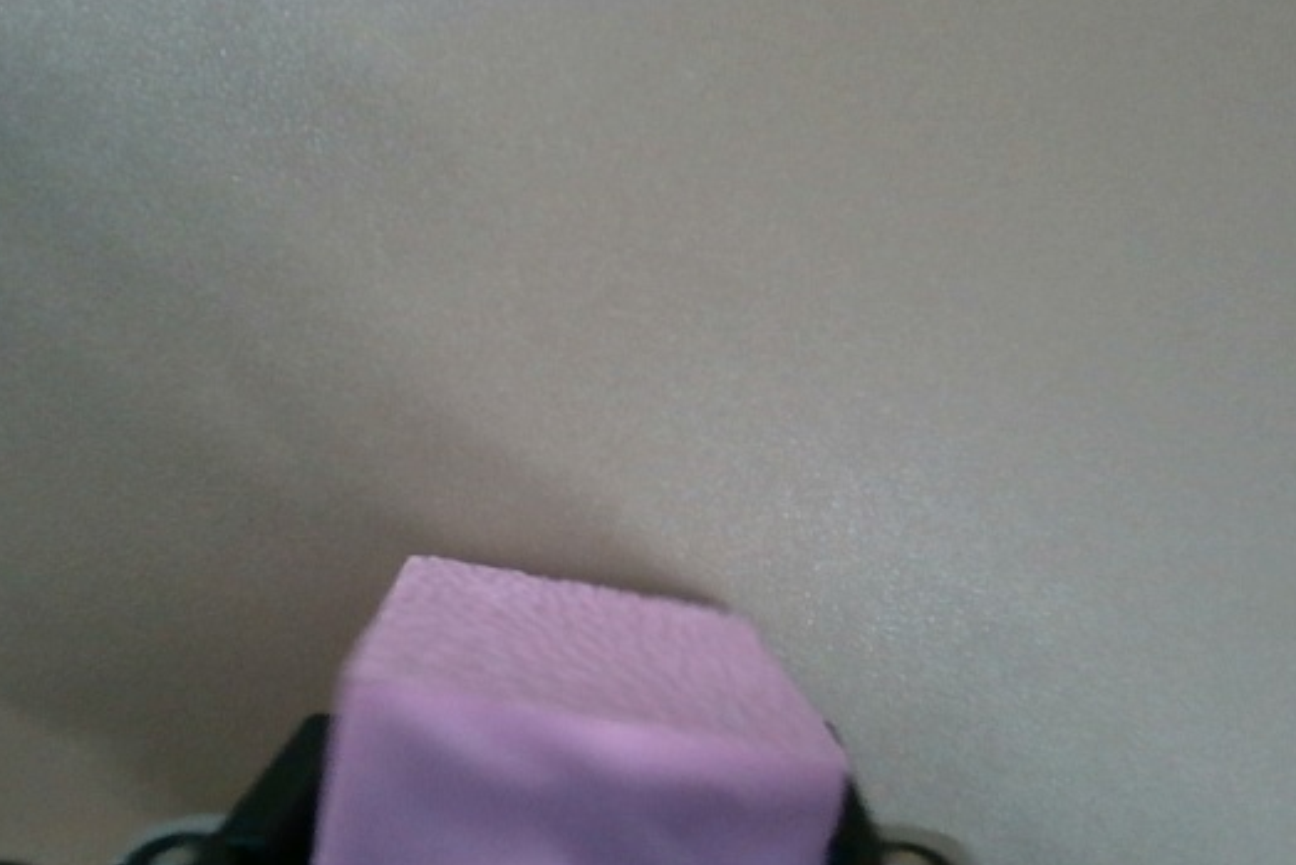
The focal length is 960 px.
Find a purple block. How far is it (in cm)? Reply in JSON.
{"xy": [581, 806], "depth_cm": 10.9}
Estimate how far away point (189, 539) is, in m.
0.16
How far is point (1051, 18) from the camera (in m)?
0.17
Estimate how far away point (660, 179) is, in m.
0.16
